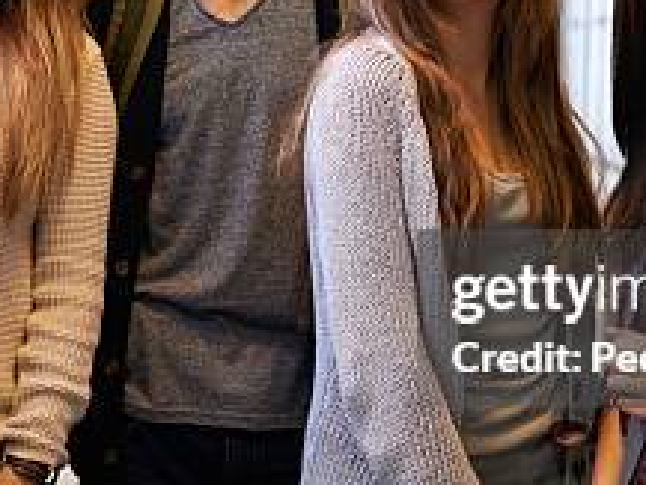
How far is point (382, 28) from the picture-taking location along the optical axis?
61.6 inches

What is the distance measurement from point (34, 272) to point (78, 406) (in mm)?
147

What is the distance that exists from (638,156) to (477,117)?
0.21m

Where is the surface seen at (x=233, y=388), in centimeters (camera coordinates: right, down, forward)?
(-10, 16, 172)

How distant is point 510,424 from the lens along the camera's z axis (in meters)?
1.57

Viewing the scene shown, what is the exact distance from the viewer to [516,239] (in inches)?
62.0

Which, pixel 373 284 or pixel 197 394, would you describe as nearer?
pixel 373 284

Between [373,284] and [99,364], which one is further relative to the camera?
[99,364]

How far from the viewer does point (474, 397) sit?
1.55 metres

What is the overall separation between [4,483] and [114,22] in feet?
1.77

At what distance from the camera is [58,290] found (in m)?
1.60

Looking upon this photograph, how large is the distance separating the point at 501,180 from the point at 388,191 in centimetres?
17

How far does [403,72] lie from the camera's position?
4.91 ft

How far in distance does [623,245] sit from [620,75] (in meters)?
0.21

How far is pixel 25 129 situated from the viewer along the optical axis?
1.55 m

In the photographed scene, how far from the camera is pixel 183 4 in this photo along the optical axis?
179cm

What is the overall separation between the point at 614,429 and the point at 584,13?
542 cm

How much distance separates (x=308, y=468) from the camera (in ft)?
5.12

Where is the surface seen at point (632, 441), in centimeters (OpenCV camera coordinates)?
(30, 19, 157)

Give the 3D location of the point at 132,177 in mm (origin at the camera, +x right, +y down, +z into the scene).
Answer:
(-209, -72, 1729)
